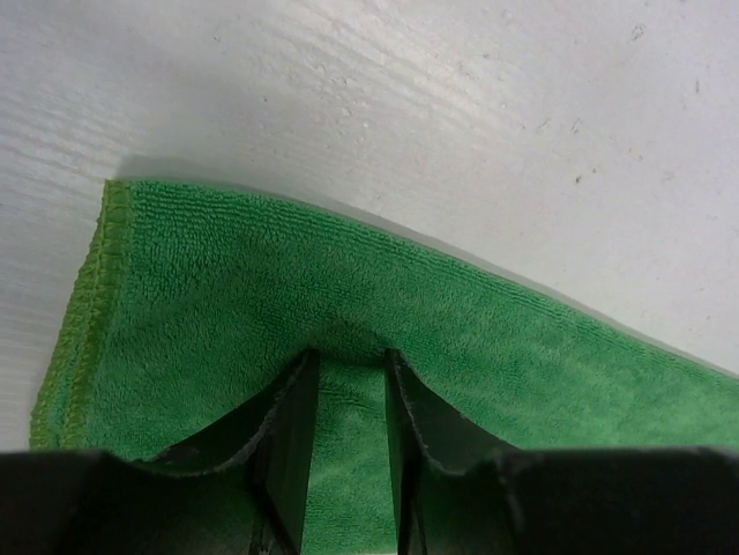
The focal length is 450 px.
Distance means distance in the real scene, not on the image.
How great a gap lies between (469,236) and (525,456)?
0.392 ft

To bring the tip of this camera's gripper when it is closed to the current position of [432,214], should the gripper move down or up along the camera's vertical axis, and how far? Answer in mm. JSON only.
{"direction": "up", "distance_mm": 45}

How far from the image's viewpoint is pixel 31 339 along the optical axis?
121mm

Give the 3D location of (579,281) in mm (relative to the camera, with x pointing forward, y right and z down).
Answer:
(173, 78, 0)

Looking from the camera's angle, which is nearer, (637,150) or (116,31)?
(116,31)

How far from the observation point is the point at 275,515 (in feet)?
0.249

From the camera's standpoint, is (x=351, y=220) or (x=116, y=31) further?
(x=351, y=220)

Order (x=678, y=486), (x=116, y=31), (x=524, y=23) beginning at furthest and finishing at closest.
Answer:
1. (x=524, y=23)
2. (x=116, y=31)
3. (x=678, y=486)

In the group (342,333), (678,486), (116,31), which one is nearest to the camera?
(678,486)

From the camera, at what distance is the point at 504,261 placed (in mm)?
157

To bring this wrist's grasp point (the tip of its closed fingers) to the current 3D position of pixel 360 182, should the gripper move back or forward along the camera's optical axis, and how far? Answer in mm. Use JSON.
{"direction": "back", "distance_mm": 20}

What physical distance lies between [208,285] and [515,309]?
10.7 centimetres

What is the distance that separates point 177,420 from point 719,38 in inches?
8.38

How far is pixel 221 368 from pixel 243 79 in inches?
3.38

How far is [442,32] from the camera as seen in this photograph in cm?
11.6

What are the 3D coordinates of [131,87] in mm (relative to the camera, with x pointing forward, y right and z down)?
(102, -56, -44)

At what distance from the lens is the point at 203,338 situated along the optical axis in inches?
5.36

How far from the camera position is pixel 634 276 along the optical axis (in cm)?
18.1

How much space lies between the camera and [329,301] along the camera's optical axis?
14.3cm

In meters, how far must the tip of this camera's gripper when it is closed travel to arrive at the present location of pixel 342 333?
0.008

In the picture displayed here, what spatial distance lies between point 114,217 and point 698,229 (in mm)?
207

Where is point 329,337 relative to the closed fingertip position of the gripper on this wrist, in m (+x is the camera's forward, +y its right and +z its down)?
(0.001, -0.007, -0.006)

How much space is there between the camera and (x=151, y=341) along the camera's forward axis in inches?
5.17

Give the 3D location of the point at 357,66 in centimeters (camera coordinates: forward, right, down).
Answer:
(11.4, -0.5, -5.5)

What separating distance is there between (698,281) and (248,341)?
0.189 m

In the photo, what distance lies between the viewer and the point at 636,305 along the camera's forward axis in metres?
0.190

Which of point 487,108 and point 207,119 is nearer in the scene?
point 207,119
